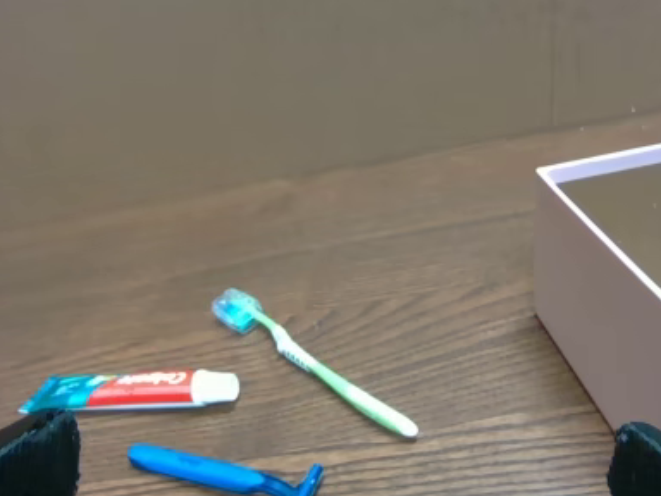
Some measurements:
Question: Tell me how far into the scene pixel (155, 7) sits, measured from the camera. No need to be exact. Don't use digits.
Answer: Fifty-three centimetres.

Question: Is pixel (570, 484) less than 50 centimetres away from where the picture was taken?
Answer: Yes.

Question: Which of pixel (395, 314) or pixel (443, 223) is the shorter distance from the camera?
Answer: Pixel (395, 314).

